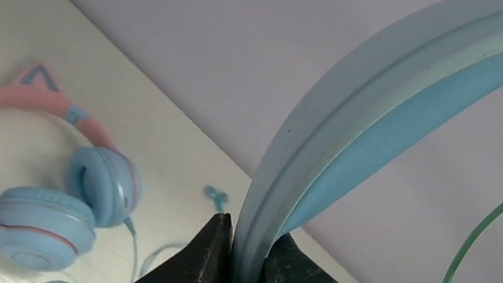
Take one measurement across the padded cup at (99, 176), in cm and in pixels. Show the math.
True size ≈ 8.3 cm
Edges: (77, 150), (130, 212)
Size in pixels = √((130 − 77)² + (212 − 150)²) = 82 px
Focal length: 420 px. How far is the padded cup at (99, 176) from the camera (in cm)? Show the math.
Depth = focal length × true size / size in pixels = 420 × 8.3 / 82 = 42.5 cm
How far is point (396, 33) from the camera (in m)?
0.096
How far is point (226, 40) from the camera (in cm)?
52.6
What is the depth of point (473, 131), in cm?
53.7
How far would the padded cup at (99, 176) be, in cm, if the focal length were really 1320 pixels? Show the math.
Depth = focal length × true size / size in pixels = 1320 × 8.3 / 82 = 133.6 cm
